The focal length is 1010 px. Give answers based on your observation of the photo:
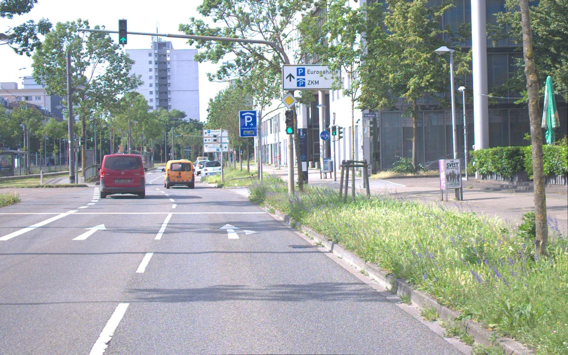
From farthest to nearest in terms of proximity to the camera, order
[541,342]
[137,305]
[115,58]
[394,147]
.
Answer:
[115,58] > [394,147] > [137,305] > [541,342]

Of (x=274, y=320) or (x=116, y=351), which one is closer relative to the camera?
(x=116, y=351)

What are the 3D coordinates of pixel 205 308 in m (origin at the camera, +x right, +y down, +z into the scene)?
(-0.81, 1.41, 10.66)

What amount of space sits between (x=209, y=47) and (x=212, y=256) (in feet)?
69.5

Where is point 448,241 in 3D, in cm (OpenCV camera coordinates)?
(231, 93, 1405)

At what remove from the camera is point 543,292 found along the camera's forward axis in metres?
8.87

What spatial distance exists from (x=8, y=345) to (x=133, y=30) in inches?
1004

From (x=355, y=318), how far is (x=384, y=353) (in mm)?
1815

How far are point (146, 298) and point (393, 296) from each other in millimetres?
2822

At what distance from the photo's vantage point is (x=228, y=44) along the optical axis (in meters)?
35.7

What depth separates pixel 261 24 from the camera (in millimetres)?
35229

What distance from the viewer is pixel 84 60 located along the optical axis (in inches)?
2803

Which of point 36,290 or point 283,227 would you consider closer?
point 36,290

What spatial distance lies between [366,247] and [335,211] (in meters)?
7.63

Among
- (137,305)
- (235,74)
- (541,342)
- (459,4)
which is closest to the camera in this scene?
(541,342)

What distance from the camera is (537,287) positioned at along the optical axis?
9590 mm

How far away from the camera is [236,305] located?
10.9 metres

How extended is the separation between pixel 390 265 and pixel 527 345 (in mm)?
5309

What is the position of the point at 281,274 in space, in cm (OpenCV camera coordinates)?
(-1, 137, 1392)

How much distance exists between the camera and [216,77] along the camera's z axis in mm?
37302

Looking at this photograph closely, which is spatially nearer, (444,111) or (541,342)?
(541,342)

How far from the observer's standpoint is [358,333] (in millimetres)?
9065

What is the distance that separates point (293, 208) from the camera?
2773cm
